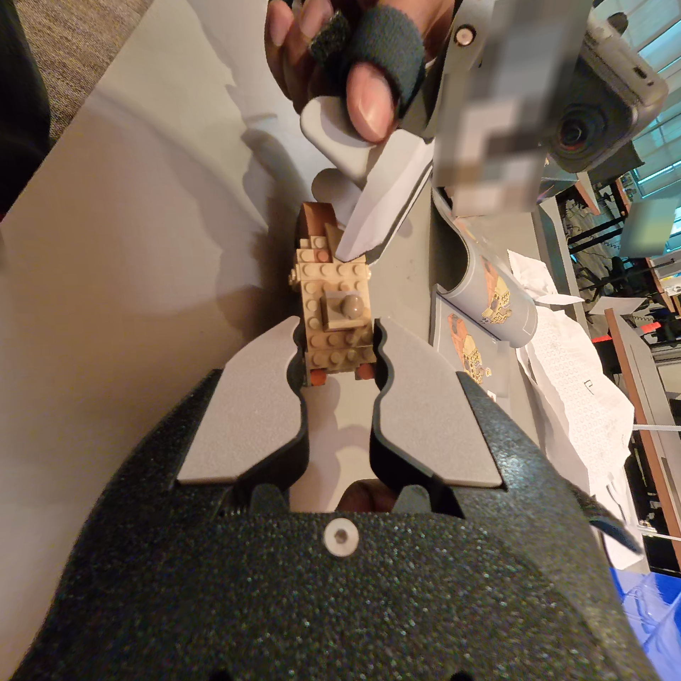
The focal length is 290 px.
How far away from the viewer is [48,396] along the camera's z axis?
0.10 meters

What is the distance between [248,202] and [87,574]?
0.584 ft

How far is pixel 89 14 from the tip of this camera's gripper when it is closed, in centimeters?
160.6

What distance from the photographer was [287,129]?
0.21 meters

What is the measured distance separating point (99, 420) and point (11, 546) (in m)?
0.04

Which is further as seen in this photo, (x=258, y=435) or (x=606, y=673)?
(x=258, y=435)

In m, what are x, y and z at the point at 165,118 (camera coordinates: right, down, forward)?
(-0.096, -0.122, 0.157)

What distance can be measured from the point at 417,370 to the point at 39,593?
0.14m

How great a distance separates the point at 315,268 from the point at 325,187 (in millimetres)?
73

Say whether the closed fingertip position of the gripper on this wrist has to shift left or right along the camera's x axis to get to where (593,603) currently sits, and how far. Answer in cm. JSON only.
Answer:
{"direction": "right", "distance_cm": 4.1}

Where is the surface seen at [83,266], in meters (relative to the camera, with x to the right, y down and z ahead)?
(-0.106, -0.031, 0.118)

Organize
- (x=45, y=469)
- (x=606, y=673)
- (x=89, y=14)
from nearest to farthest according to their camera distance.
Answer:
(x=606, y=673) < (x=45, y=469) < (x=89, y=14)

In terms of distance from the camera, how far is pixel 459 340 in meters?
0.27

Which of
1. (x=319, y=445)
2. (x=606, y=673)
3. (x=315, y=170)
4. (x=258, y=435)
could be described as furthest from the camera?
(x=315, y=170)

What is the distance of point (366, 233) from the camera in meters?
0.13

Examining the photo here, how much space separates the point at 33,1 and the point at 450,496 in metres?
1.66

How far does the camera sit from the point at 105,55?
96.3 centimetres

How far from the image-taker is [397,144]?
115mm

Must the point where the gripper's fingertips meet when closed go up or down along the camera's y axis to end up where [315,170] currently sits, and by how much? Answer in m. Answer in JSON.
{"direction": "up", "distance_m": 0.121}

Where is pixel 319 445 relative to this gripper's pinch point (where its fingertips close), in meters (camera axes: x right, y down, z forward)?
(-0.012, 0.069, 0.017)

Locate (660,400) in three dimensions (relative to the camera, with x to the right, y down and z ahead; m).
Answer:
(1.711, 0.320, 1.529)

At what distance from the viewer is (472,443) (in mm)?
71

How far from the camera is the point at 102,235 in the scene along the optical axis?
12.5cm

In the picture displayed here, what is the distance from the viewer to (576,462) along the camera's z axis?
11.54 inches

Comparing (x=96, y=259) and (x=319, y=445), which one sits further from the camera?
(x=319, y=445)

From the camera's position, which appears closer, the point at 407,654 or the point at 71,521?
the point at 407,654

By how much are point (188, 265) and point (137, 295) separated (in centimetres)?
2.8
